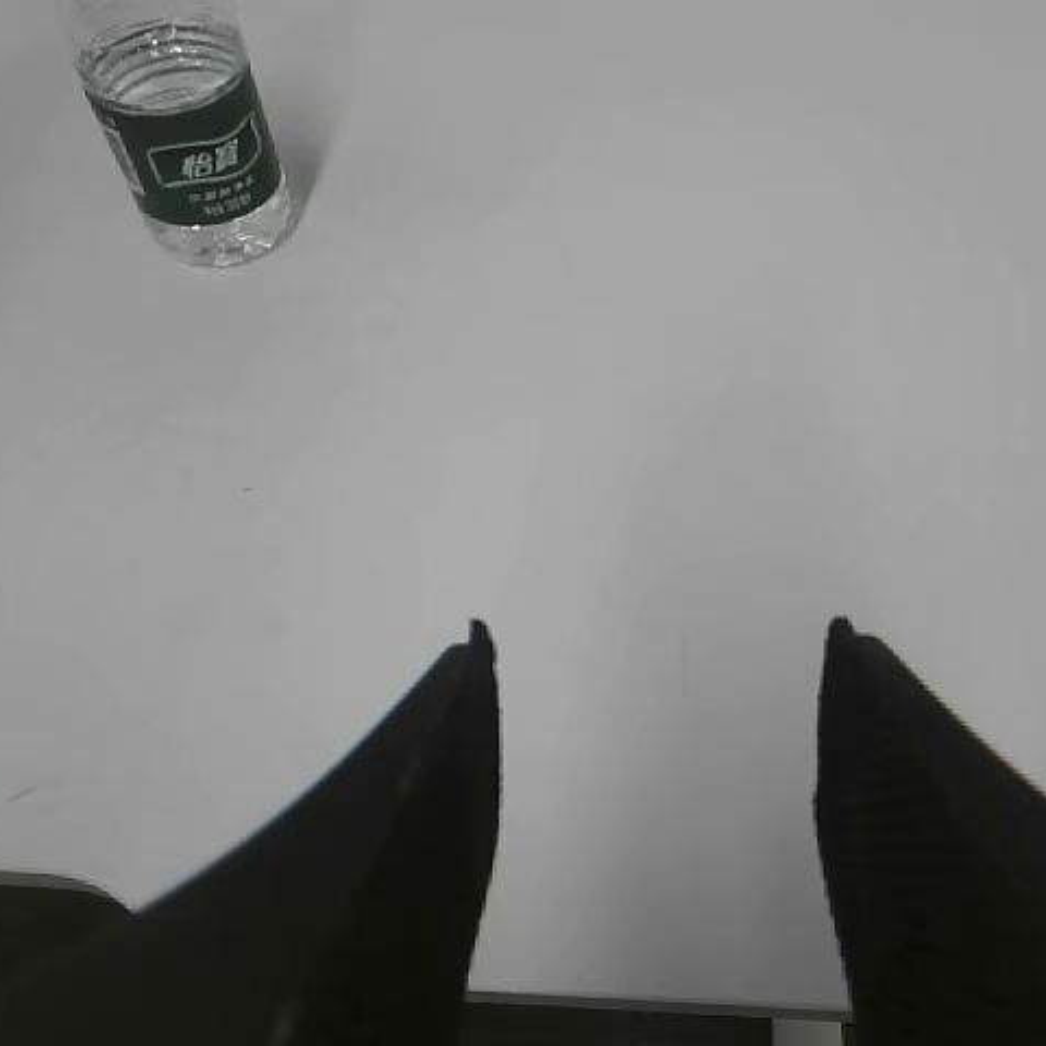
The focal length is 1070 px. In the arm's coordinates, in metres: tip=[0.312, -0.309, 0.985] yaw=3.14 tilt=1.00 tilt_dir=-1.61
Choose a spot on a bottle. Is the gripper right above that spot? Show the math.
Bottle: at (184, 140)
Where the gripper would land: (602, 990)
Error right in the image: about -0.158 m
Error up in the image: about 0.280 m
Image right, in the arm's axes = (cos(yaw), sin(yaw)) = (cos(3.14), sin(3.14)) = (-1.000, 0.002)
Image up, in the arm's axes = (-sin(yaw), cos(yaw)) = (-0.002, -1.000)
Move = error right * image right + error up * image up = -0.158 * (-1.000, 0.002) + 0.280 * (-0.002, -1.000) = (0.157, -0.280) m
Target = tip + move = (0.312, -0.309) + (0.157, -0.280) = (0.469, -0.589) m
Distance to move = sqrt(0.157^2 + (-0.280)^2) = 0.321 m
Lined up (within 0.02 m)? 0.321 >= 0.02, so no
